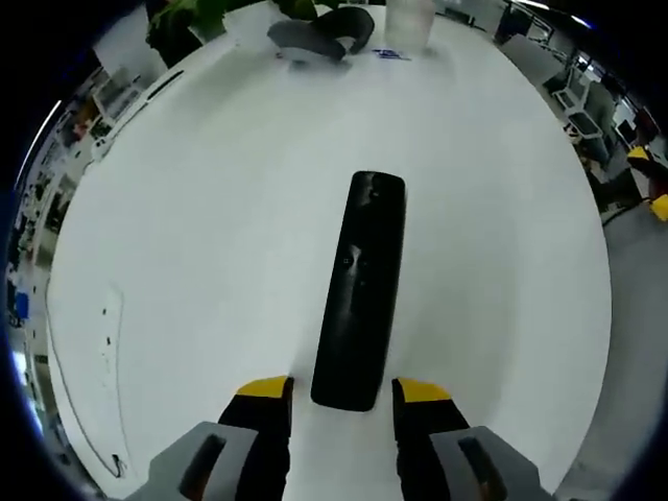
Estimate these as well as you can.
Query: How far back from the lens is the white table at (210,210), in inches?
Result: 6.2 in
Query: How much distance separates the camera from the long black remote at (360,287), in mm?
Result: 130 mm
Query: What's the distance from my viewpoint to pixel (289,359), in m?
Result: 0.132 m
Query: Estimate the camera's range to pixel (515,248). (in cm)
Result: 14.7 cm
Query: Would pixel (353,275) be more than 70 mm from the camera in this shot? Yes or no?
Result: yes
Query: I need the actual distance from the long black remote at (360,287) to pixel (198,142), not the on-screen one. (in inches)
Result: 9.5 in
